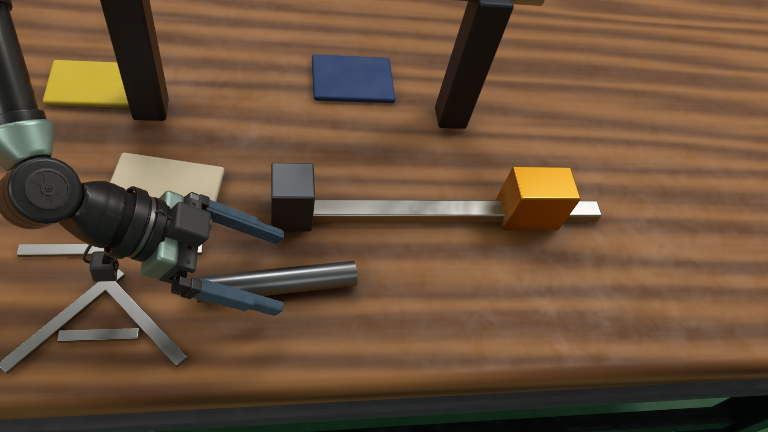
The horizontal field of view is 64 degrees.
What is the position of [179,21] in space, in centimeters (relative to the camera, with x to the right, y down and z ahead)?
(-31.1, -29.6, 94.0)

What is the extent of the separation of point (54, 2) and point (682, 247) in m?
0.973

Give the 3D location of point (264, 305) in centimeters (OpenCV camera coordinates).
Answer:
(-12.6, 9.4, 65.0)

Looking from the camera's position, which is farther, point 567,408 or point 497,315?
point 567,408

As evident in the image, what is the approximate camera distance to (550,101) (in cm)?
96.6

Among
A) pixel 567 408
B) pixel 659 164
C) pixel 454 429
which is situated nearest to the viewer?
pixel 659 164

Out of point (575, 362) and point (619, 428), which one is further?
point (619, 428)

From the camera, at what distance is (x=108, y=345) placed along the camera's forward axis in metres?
0.656

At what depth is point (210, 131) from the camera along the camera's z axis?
833 mm

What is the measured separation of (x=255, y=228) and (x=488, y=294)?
29.2cm

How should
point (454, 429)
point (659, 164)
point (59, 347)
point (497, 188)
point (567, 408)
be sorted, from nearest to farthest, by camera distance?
point (59, 347), point (497, 188), point (659, 164), point (454, 429), point (567, 408)

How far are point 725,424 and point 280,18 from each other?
1237 mm

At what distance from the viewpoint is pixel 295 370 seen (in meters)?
0.672

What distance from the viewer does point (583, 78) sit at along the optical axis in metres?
1.008

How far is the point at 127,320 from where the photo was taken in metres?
0.674

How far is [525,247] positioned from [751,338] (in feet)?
0.996

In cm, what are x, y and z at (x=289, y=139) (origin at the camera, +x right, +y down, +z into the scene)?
(-12.9, -10.5, 84.6)

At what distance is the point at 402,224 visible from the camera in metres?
0.797

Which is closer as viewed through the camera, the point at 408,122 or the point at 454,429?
the point at 408,122

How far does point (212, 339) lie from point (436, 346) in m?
0.251

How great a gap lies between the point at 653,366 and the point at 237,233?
1.728ft

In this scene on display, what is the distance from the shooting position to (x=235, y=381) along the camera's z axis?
25.81 inches

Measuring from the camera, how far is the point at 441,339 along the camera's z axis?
2.354 ft
